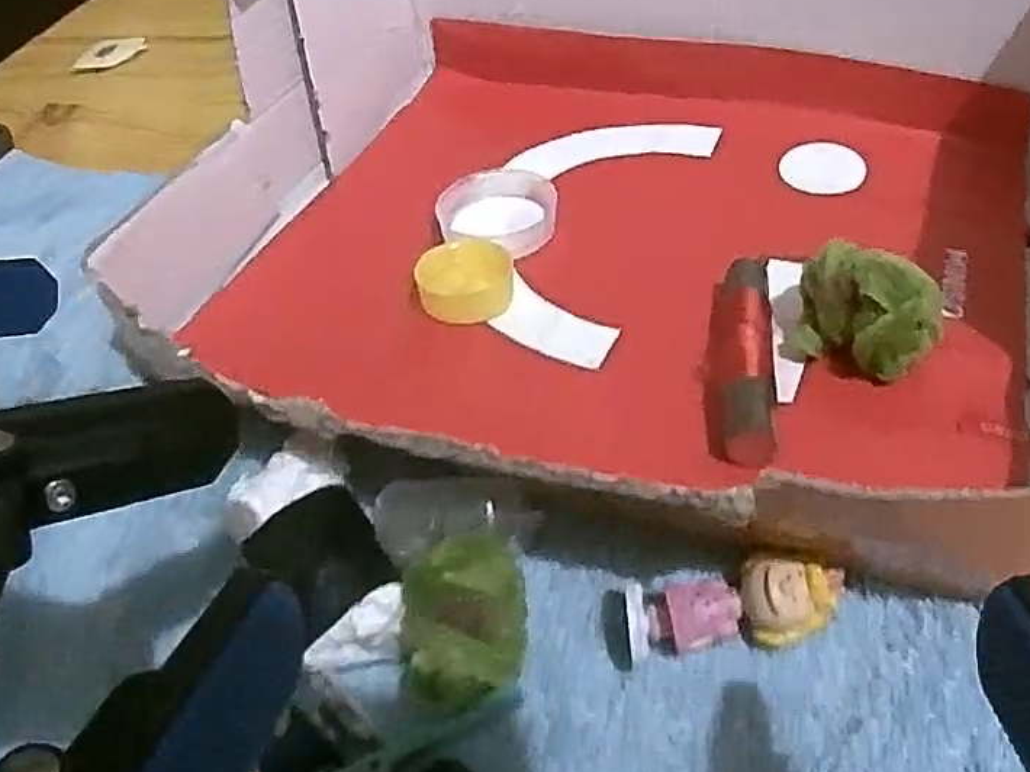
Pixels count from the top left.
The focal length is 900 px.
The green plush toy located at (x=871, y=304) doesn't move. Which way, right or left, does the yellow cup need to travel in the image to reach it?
right

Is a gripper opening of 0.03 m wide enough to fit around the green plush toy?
Nope

